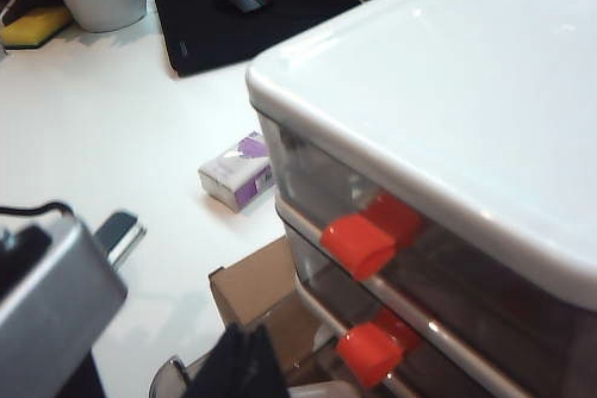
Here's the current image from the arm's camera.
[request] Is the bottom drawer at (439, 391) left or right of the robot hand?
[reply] right
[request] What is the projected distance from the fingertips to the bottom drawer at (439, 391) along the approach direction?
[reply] 1.6 in
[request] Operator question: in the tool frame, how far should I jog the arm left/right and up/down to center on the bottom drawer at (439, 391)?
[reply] 2.0 in right, 2.9 in down
